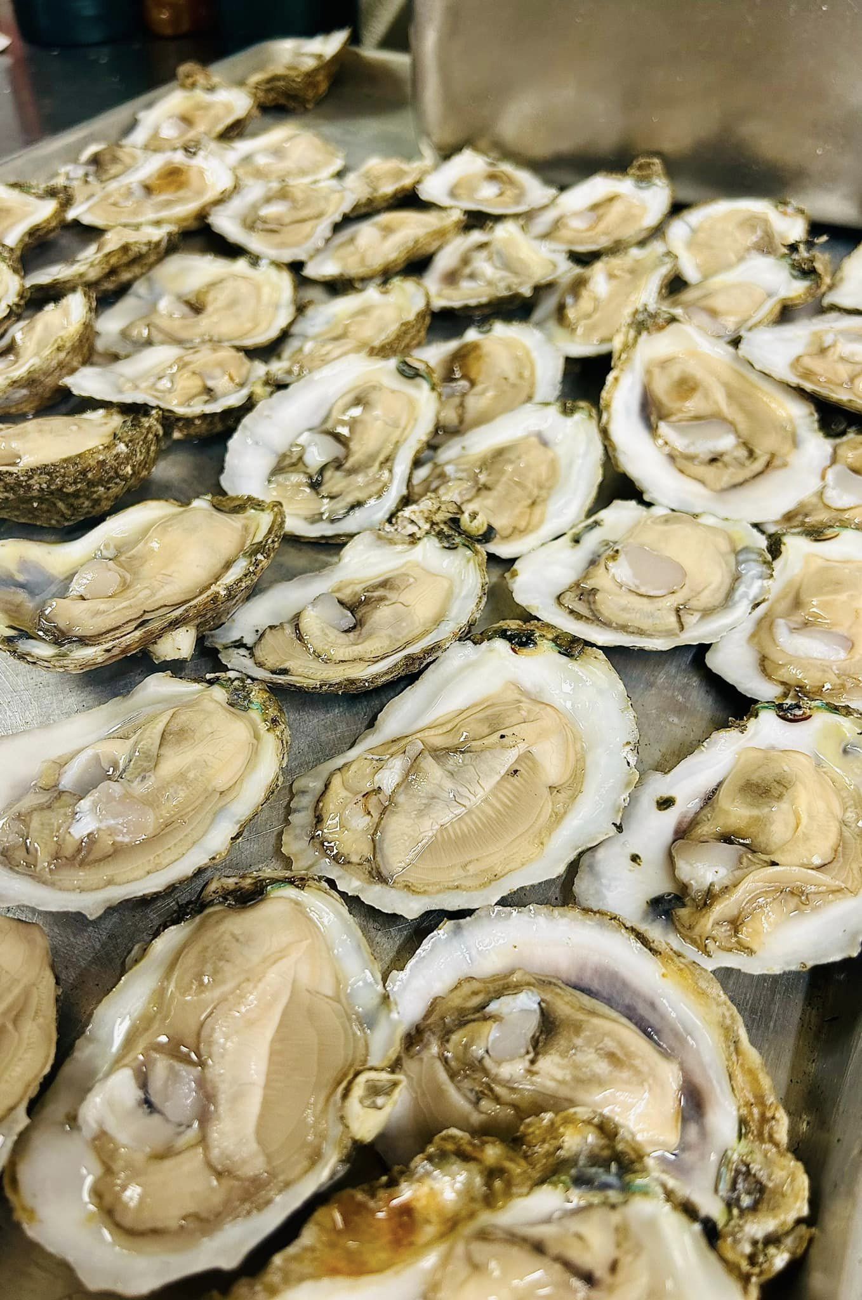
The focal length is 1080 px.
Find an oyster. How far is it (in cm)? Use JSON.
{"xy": [596, 1057], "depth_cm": 19.4}
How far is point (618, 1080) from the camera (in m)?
0.192
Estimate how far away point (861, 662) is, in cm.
26.4
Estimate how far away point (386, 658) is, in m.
0.264
